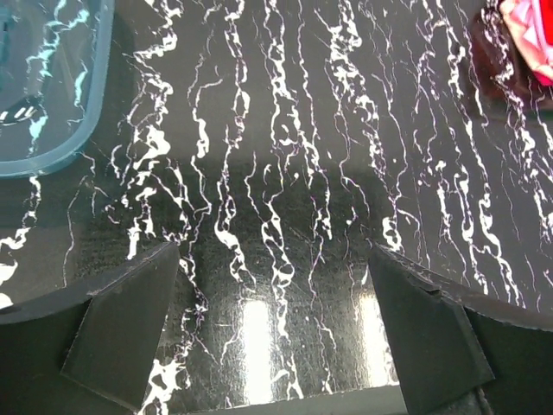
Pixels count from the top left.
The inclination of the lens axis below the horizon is 67 deg.
